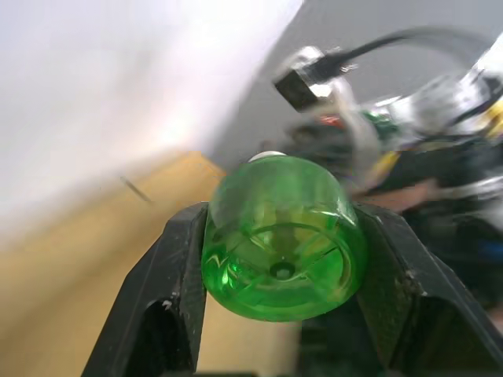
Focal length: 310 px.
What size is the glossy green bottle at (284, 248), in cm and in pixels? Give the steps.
True span ≈ 4.6 cm
Endpoints: (276, 321), (296, 158)
Span in pixels = √((296 − 276)² + (321 − 158)²) = 164 px
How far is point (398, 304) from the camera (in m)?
0.064
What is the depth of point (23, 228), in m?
0.282
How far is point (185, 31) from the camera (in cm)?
29.9
